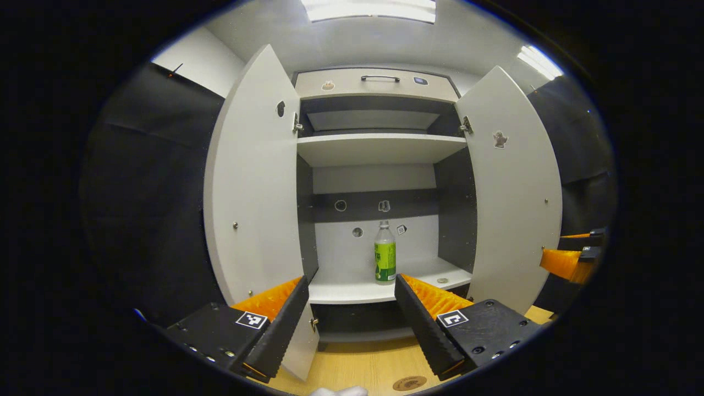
Q: Let me know how far beyond the point at [411, 274] the point at [427, 172] sits along the viewing direction.
A: The point at [427, 172] is farther from the camera than the point at [411, 274] by 12.7 cm.
Q: What distance is the point at [408, 170] from the camera at?
A: In this image, the depth of the point at [408, 170] is roughly 64.1 cm.
Q: Quick one: depth of the point at [374, 234]?
A: The distance between the lens and the point at [374, 234] is 63.5 cm.
Q: How much farther into the scene does the point at [476, 276] lie than the point at [246, 250]?
A: Taking the point at [246, 250] as the reference, the point at [476, 276] is farther away by 19.9 cm.
Q: What is the distance between the camera and the point at [439, 264]?
A: The depth of the point at [439, 264] is 55.9 cm.
Q: Compute the norm of the vector from the point at [439, 264] to the point at [246, 250].
A: Measured point to point, the point at [439, 264] and the point at [246, 250] are 61.2 cm apart.
